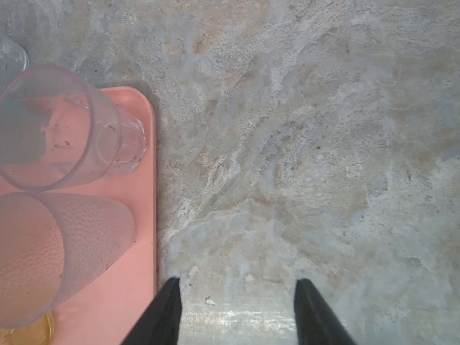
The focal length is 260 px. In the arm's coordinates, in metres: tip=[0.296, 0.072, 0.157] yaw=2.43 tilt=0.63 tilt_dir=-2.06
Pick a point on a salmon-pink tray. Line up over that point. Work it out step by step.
Salmon-pink tray: pixel (96, 317)
Spot straight below the gripper: (260, 229)
Offset right in the image ≈ -0.161 m
Offset up in the image ≈ -0.082 m
Image right, in the arm's axes = (cos(yaw), sin(yaw)) = (cos(2.43), sin(2.43)) = (-0.757, 0.653)
Image up, in the arm's axes = (-sin(yaw), cos(yaw)) = (-0.653, -0.757)
Move = offset right × image right + offset up × image up = -0.161 × (-0.757, 0.653) + (-0.082) × (-0.653, -0.757) = (0.175, -0.043) m
Target = tip + move = (0.296, 0.072) + (0.175, -0.043) = (0.471, 0.029) m
Length of the move = √(0.175² + (-0.043)²) = 0.180 m
Already lined up (within 0.02 m)? 0.180 ≥ 0.02, so no
